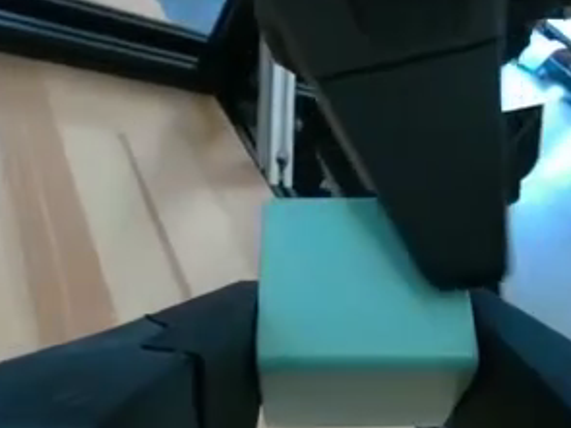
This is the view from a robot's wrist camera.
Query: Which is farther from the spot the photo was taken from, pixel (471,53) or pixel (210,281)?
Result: pixel (210,281)
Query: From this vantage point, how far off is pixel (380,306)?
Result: 9.3 cm
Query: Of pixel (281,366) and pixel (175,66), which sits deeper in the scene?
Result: pixel (175,66)
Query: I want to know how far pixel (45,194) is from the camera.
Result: 32.4 cm
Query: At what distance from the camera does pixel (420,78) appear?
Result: 9.2 cm
